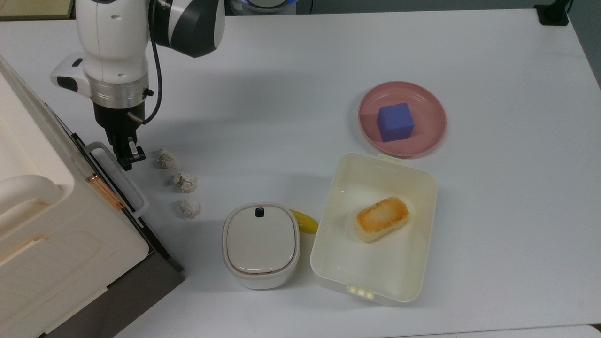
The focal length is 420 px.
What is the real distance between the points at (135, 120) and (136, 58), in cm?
11.9
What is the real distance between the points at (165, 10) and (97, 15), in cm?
10.4
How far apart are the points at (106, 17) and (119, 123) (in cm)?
18.1
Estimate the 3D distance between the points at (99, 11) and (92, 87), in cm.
12.4
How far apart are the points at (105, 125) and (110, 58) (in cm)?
13.6
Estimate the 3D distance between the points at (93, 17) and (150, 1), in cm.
9.9
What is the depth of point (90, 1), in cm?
49.2
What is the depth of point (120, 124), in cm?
63.9
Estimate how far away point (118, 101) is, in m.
0.596
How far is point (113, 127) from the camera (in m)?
0.642
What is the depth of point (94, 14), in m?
0.500
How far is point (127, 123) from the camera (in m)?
0.644
